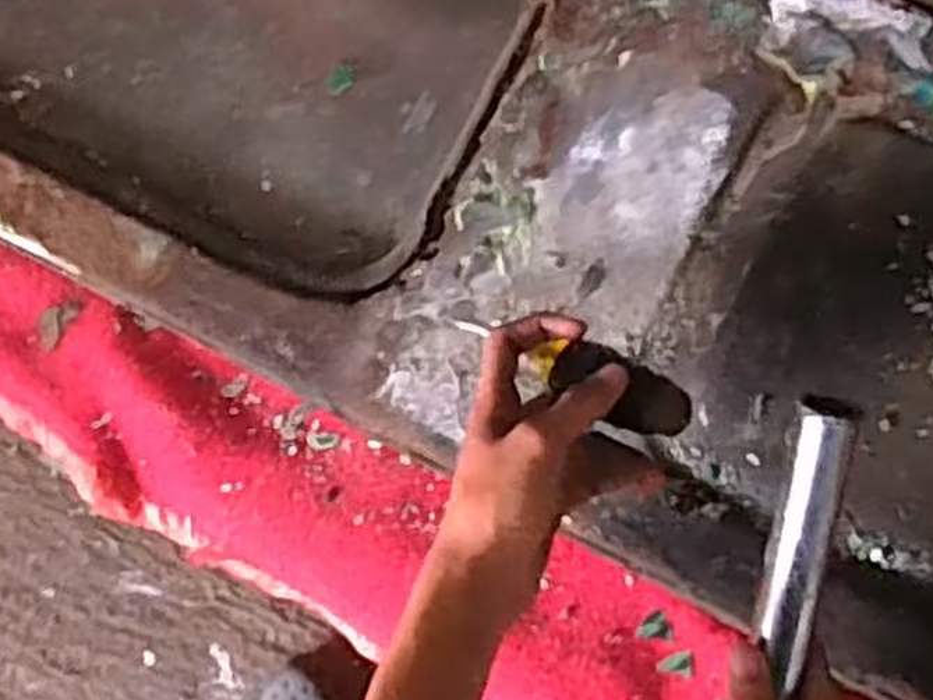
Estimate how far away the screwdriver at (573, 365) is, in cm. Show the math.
Opposite edges: (453, 319), (674, 438)
Real size across the view ≈ 12.6 cm
Apparent size = √((674 − 453)² + (438 − 319)²) = 251 px
Focal length ≈ 1110 px
Depth = focal length × real size / apparent size = 1110 × 12.6 / 251 = 55.7 cm
